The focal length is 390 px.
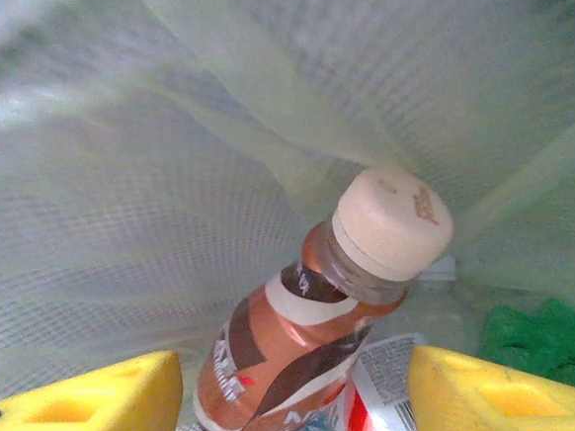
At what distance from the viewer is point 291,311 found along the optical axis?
131mm

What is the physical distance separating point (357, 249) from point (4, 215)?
0.086 meters

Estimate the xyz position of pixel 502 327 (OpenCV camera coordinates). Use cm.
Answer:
(9.8, 5.1, 17.3)

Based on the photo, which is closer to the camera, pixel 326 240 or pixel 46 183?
pixel 46 183

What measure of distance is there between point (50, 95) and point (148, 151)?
0.83 inches

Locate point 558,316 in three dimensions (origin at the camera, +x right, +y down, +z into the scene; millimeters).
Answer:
(119, 44, 165)

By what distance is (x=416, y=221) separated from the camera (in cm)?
10.1

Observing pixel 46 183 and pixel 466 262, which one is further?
pixel 466 262

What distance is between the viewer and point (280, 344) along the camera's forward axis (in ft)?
0.444

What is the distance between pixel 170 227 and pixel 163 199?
0.015m

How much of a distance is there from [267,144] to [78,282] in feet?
0.237

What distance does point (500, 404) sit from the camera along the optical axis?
7.1 centimetres

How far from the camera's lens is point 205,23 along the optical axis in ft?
0.179

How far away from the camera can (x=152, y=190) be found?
9.5cm

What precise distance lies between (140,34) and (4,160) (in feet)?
0.133

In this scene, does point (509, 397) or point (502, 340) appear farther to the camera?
point (502, 340)

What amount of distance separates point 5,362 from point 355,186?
0.115 metres

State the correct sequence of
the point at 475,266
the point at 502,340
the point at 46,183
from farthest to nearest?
1. the point at 475,266
2. the point at 502,340
3. the point at 46,183

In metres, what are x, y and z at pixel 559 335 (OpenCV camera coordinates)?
(0.114, 0.050, 0.159)

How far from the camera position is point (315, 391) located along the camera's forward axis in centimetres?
14.0

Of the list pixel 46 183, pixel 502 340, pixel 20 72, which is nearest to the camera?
pixel 20 72

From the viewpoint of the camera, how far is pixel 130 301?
0.444 ft

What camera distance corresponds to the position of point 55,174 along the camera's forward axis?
0.080 m
